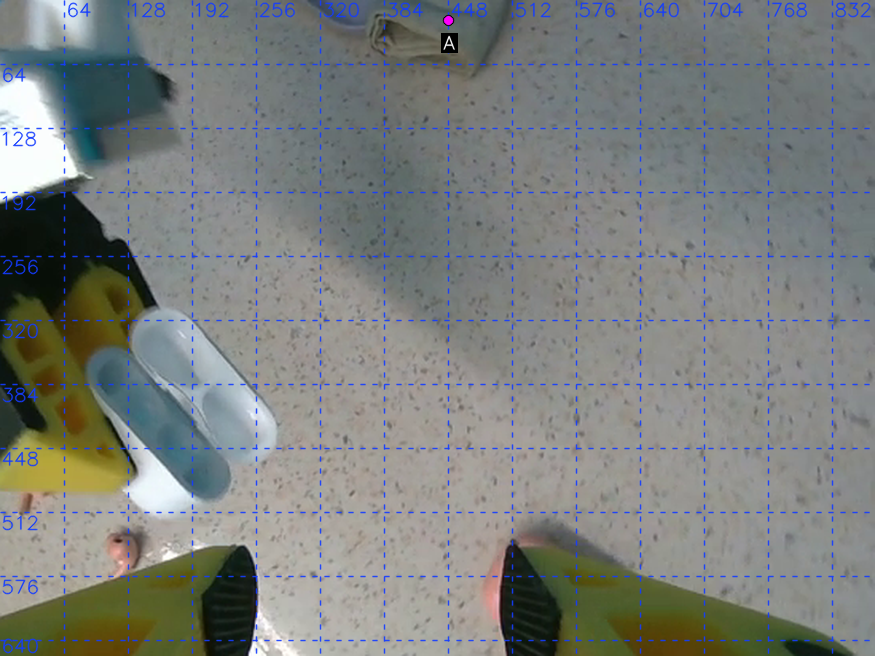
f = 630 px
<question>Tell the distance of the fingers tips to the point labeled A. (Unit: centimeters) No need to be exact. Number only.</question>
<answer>35</answer>
